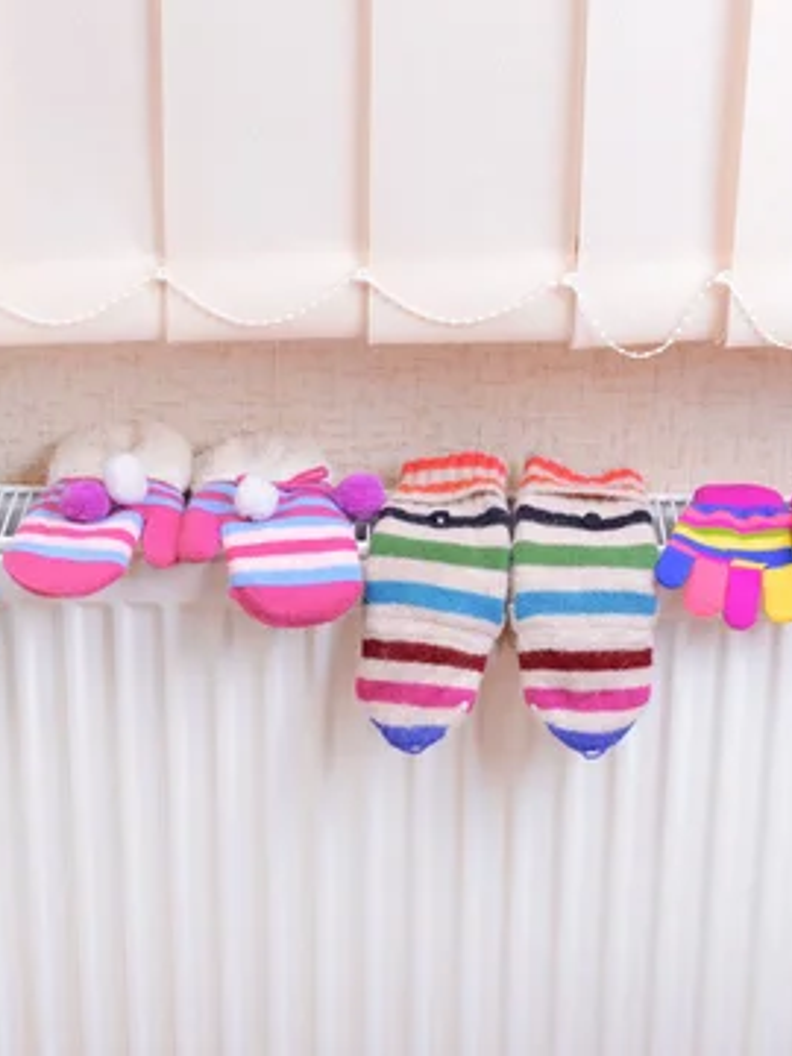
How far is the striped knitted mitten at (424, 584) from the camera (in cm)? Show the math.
Edge pixels: (449, 453), (424, 751)
Physical span ≈ 18.8 cm
Span in the image = sqrt((449 - 424)^2 + (751 - 453)^2) = 299 px
Focal length ≈ 2030 px
Distance = focal length * physical span / span in the image = 2030 * 18.8 / 299 = 127.6 cm
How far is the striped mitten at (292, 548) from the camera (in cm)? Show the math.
Edge pixels: (308, 471), (308, 627)
Physical span ≈ 9.7 cm
Span in the image = 627 - 471 = 156 px
Distance = focal length * physical span / span in the image = 2030 * 9.7 / 156 = 126.2 cm
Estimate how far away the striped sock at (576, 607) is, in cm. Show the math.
Edge pixels: (603, 472), (588, 759)
Physical span ≈ 17.9 cm
Span in the image = sqrt((603 - 588)^2 + (759 - 472)^2) = 287 px
Distance = focal length * physical span / span in the image = 2030 * 17.9 / 287 = 126.6 cm
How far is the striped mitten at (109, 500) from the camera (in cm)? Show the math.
Edge pixels: (2, 552), (177, 552)
Physical span ≈ 11.3 cm
Span in the image = 177 - 2 = 175 px
Distance = focal length * physical span / span in the image = 2030 * 11.3 / 175 = 131.1 cm
